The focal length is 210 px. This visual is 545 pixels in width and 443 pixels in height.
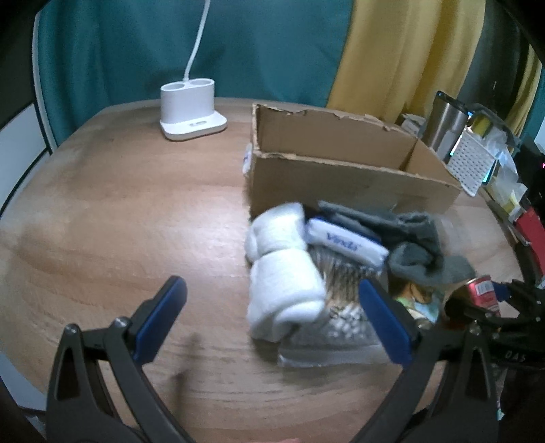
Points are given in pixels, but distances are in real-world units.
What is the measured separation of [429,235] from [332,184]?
0.083m

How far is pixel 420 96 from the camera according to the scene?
44.4 cm

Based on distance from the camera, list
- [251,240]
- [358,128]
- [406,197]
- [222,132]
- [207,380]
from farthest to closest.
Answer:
1. [222,132]
2. [358,128]
3. [406,197]
4. [251,240]
5. [207,380]

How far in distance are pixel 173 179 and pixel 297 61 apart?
0.391 m

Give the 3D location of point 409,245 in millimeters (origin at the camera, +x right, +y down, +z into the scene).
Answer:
(103, 19, 131)

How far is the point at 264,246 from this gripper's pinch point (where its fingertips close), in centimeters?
1.9

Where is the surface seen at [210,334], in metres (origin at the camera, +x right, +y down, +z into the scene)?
(-0.041, 0.076, 0.120)

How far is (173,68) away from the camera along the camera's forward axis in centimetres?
34.6

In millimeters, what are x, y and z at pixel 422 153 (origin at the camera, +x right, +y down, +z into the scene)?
(229, -101, 244)

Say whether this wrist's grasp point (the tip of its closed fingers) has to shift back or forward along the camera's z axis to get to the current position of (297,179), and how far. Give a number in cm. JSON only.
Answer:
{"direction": "forward", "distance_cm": 2.1}

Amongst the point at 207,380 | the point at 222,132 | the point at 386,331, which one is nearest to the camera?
the point at 386,331

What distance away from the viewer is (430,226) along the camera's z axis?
0.343 feet

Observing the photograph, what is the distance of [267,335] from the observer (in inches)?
4.46

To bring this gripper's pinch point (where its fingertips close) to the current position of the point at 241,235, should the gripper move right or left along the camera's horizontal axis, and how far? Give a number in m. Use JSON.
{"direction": "left", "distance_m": 0.026}

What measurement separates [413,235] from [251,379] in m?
0.143

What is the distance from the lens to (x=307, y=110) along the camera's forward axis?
22.1 centimetres

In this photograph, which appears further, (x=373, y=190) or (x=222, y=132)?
(x=222, y=132)

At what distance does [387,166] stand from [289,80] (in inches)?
12.22

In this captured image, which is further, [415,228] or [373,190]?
[373,190]

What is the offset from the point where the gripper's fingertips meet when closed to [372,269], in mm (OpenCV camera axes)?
(71, 0, 2)

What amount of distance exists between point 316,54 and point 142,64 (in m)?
0.409

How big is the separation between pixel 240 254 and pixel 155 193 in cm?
11.6

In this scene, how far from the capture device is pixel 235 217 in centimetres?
18.8

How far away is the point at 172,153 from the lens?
0.245 metres

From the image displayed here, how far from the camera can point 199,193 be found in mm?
204

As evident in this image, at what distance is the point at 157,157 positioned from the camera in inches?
9.32

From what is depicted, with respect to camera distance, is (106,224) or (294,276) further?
(106,224)
